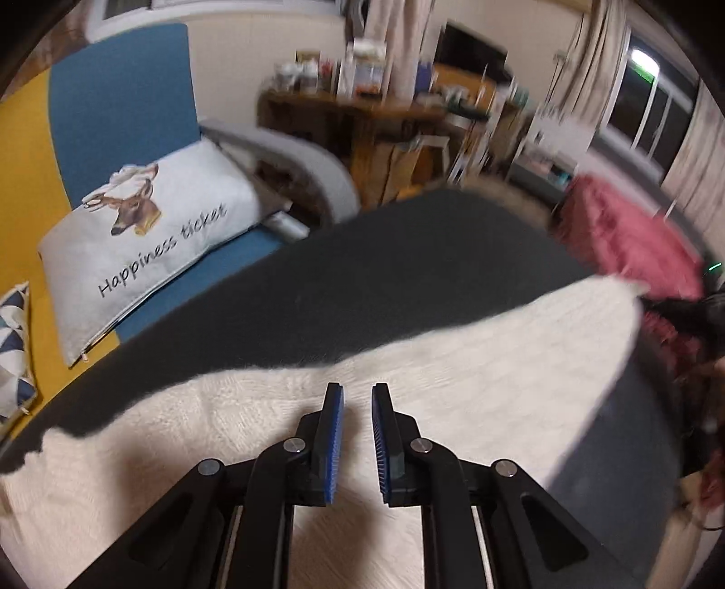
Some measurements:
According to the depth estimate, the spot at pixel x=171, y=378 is 15.3 centimeters from the camera.
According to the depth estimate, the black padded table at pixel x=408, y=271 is 24.2 centimeters from the camera.
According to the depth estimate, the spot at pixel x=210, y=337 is 17.8 centimeters from the camera.
